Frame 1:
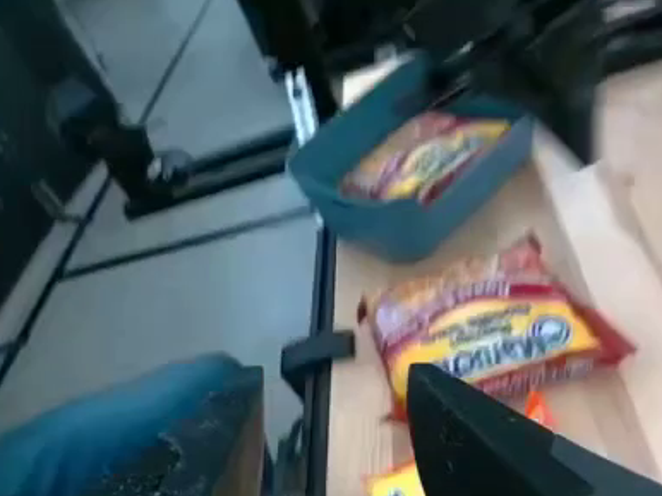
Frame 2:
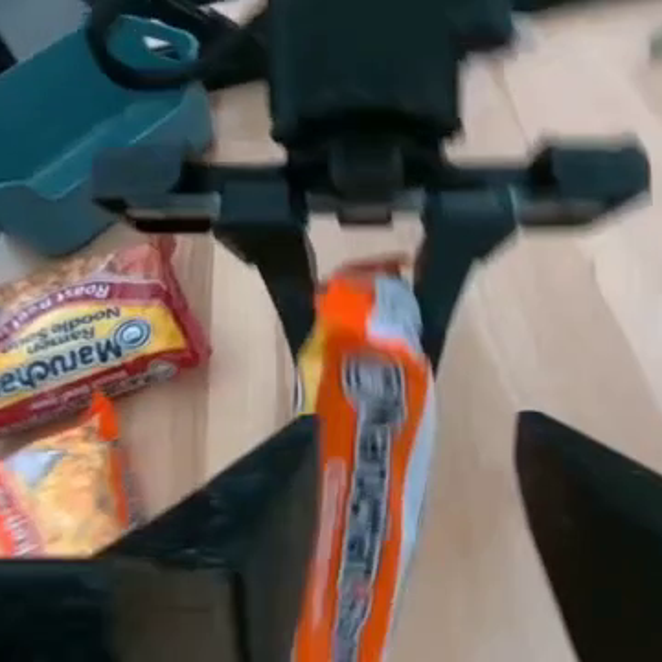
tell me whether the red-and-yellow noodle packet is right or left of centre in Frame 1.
right
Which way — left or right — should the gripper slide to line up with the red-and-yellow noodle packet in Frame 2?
left
